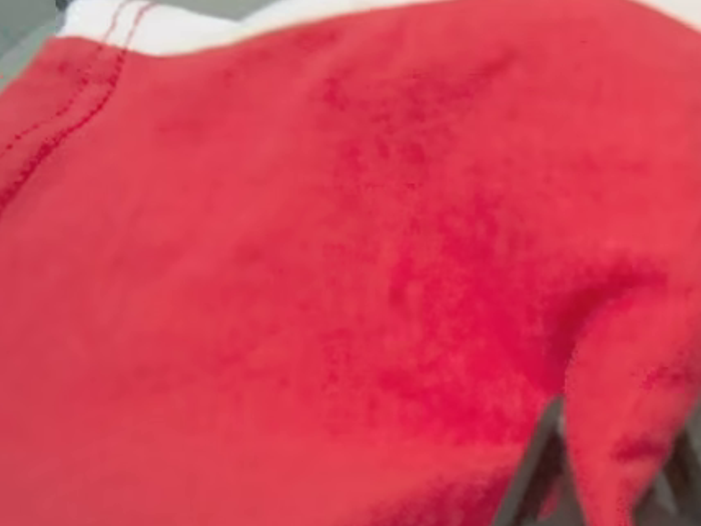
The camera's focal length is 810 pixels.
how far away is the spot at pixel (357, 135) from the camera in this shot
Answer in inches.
About 5.2 in.
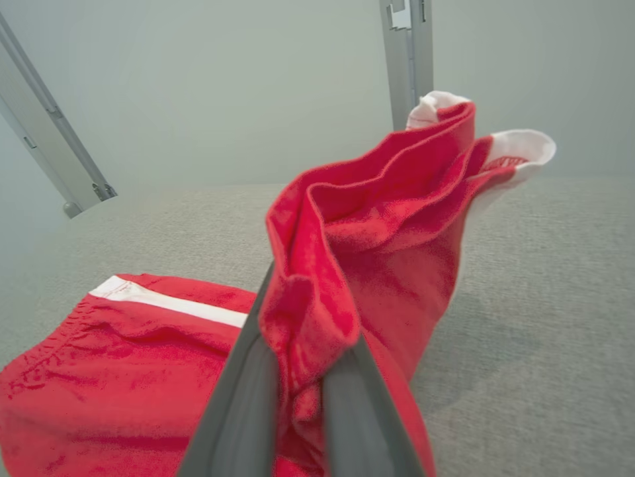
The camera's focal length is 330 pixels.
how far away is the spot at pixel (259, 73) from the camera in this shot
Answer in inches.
About 25.5 in.
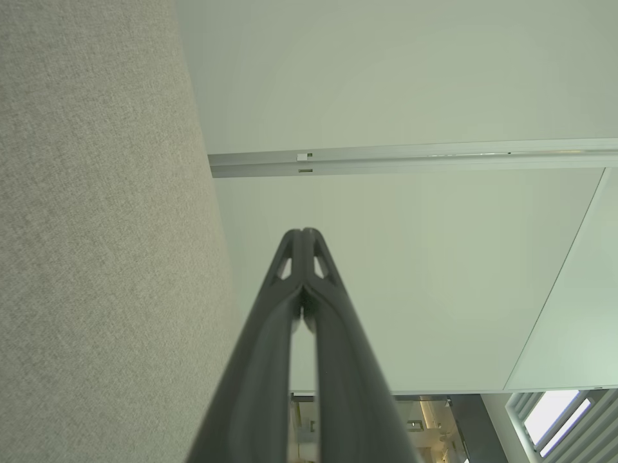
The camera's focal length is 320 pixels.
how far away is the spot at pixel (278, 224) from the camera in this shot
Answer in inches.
About 33.7 in.
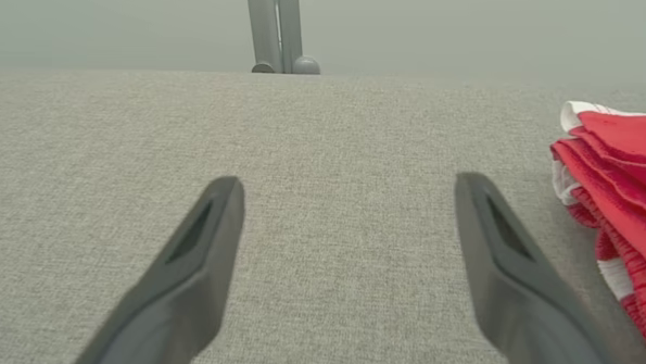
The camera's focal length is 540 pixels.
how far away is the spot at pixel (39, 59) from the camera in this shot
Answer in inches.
About 32.9 in.
